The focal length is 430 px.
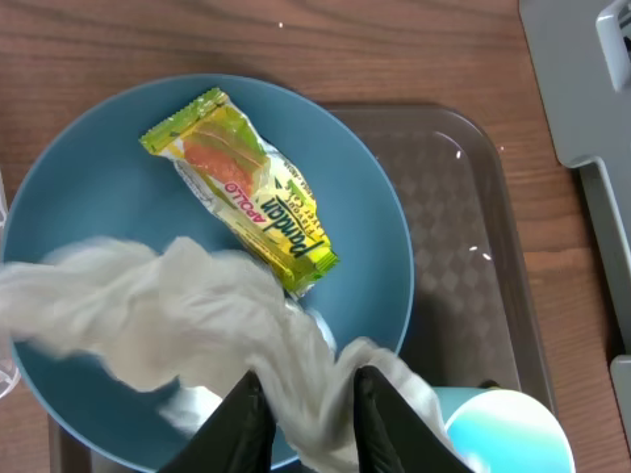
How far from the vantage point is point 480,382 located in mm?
290

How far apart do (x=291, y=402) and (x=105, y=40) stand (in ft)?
0.887

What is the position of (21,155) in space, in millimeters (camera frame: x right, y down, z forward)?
(-170, -47, 242)

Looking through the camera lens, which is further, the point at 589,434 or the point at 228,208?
the point at 589,434

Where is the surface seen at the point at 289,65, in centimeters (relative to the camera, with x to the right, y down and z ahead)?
(-1.8, -12.1, 30.1)

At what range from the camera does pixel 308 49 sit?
0.308m

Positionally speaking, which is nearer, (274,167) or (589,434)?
(274,167)

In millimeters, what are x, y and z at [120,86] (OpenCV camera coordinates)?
(-123, -95, 266)

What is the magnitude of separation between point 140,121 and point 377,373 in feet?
0.668

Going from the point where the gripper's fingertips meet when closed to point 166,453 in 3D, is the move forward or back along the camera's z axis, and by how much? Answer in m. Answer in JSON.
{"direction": "forward", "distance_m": 0.101}

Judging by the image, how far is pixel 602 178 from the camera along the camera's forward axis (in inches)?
12.42

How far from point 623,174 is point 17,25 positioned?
0.412 meters

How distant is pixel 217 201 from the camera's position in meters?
0.254

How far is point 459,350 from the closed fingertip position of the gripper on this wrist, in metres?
0.223

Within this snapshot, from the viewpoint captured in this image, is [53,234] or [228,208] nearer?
[53,234]

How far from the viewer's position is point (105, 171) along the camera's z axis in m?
0.233

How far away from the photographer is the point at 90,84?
10.26 inches

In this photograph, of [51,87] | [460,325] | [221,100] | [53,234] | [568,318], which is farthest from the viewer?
[568,318]

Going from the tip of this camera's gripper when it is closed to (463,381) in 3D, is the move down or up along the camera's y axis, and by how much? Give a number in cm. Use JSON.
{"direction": "down", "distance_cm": 6.4}

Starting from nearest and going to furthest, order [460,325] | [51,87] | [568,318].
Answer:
[51,87]
[460,325]
[568,318]

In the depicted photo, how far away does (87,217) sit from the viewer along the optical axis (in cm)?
23.0

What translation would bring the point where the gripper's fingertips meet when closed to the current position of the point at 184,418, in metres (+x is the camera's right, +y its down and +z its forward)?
(-0.066, 0.061, 0.125)

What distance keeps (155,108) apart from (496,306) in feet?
0.842

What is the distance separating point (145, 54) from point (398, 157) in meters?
0.184

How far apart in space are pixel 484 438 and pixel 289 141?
0.198 meters

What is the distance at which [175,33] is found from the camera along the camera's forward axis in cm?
28.2

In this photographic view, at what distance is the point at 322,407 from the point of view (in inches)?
3.85
